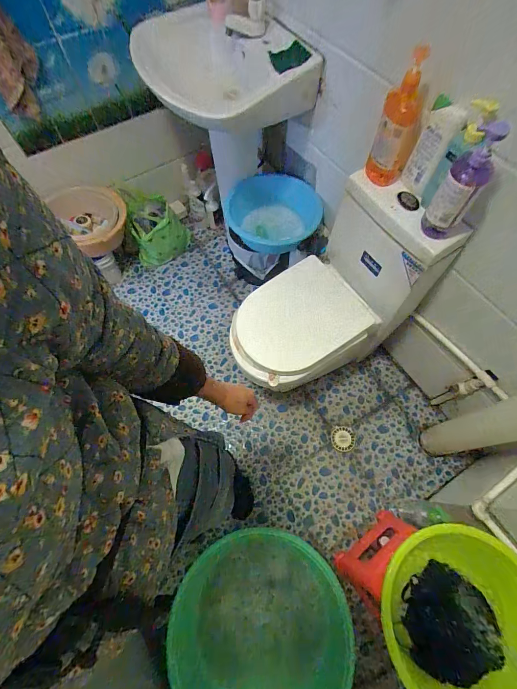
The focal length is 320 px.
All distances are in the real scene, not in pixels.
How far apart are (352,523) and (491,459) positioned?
0.634 meters

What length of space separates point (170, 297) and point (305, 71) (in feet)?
3.668

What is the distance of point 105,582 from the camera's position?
289 millimetres

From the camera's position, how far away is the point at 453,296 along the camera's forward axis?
111.2cm

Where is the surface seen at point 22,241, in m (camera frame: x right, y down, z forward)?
(-0.117, -0.051, 0.159)

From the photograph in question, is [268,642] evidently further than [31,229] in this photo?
Yes

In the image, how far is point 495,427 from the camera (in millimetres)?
1175

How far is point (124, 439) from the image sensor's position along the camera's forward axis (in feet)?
0.979

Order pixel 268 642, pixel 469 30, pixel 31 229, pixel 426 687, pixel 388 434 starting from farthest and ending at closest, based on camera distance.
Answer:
pixel 388 434 > pixel 268 642 > pixel 426 687 > pixel 469 30 > pixel 31 229

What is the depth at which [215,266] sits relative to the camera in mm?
1784

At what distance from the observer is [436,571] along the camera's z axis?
2.953ft

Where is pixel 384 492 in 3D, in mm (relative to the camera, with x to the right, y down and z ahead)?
(510, 599, 1297)

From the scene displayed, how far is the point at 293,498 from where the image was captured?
50.20 inches

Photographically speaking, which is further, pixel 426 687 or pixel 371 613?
pixel 371 613

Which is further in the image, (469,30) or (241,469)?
(241,469)

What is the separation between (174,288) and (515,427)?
5.255 ft

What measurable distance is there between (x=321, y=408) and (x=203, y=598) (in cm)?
83.2

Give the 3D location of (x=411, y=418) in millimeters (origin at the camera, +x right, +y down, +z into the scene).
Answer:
(676, 327, 1412)

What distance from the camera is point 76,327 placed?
0.206 meters

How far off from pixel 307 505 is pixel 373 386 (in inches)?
23.59

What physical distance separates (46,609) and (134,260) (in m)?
1.756

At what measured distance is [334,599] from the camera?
1082 mm

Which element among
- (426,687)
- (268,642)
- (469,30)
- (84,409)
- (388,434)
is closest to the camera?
(84,409)
